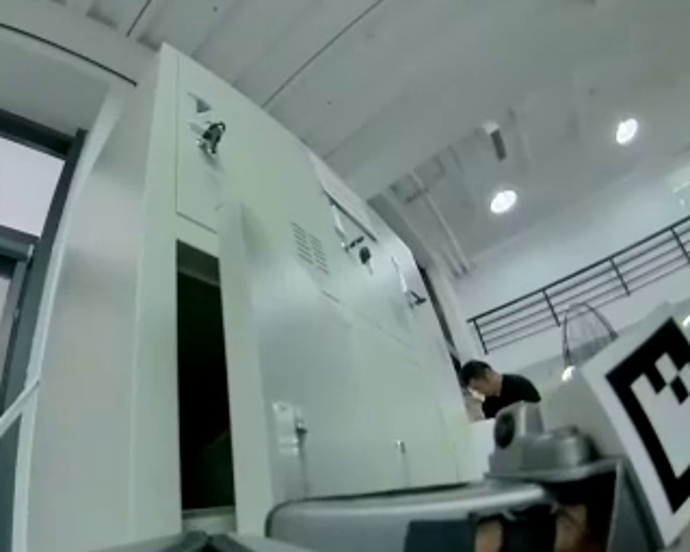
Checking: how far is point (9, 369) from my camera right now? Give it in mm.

462

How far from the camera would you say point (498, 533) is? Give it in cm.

8.8

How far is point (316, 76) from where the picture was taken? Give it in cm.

159.9

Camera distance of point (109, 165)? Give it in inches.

16.1

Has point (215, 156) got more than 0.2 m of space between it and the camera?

yes

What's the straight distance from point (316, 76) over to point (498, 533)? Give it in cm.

183.9

